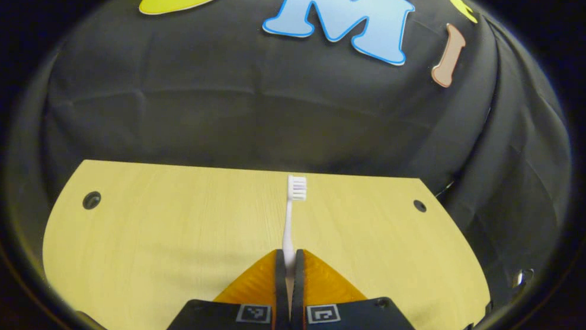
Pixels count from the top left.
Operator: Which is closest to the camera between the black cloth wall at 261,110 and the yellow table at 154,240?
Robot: yellow table
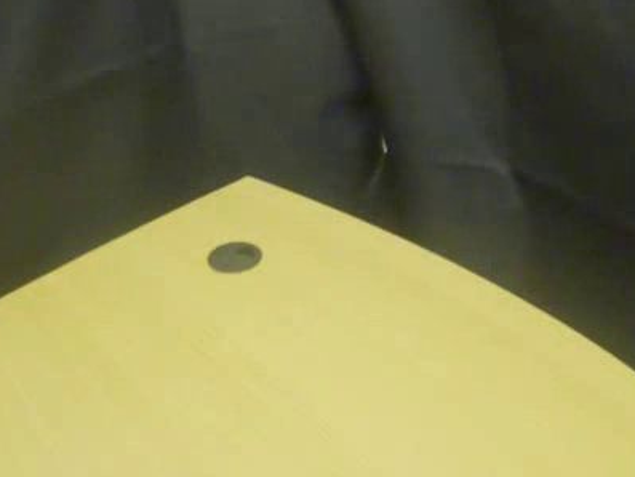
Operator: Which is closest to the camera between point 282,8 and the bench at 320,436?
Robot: bench at 320,436
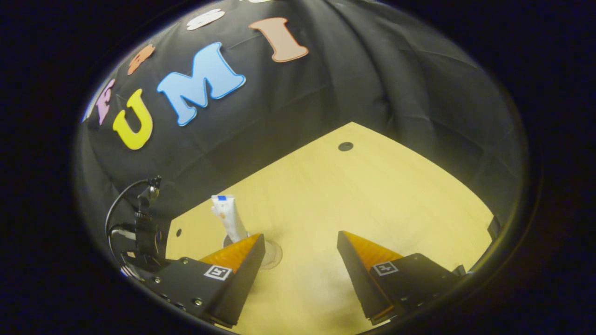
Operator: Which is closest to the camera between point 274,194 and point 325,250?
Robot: point 325,250
